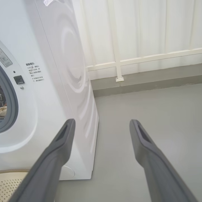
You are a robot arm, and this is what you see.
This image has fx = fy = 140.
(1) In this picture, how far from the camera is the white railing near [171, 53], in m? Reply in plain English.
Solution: The estimated depth of the white railing near [171, 53] from the camera is 1.24 m.
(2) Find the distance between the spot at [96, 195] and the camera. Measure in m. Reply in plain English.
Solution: In camera coordinates, the spot at [96, 195] has a depth of 0.52 m.
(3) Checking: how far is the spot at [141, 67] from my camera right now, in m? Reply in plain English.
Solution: The spot at [141, 67] lies at roughly 1.40 m from the camera.
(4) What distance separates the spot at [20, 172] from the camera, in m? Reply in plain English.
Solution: The spot at [20, 172] is at a depth of 0.51 m.
